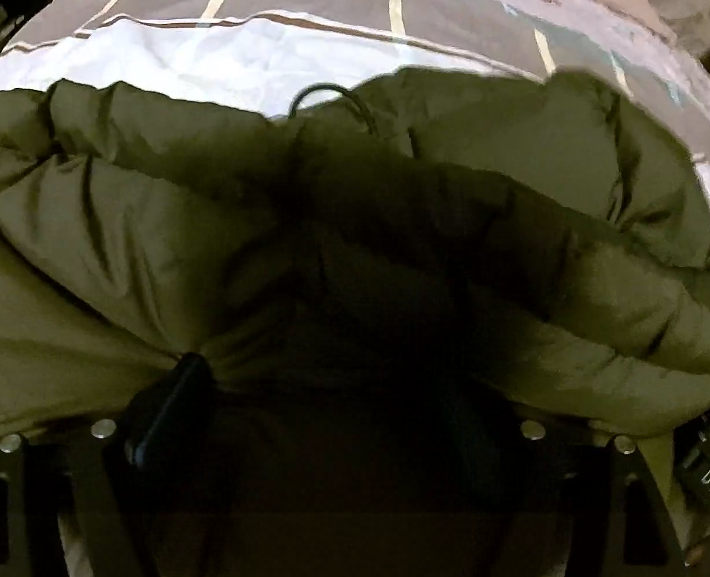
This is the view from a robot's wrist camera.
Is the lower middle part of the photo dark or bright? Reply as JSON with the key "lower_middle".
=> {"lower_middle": "dark"}
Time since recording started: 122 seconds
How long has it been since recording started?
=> It has been 122 seconds since recording started.
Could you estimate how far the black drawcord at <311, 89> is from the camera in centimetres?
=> 23.0 cm
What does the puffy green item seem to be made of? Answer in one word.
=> Fabric
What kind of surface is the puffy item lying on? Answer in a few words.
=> Patterned cloth, perhaps bedding
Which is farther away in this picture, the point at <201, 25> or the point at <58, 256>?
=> the point at <201, 25>
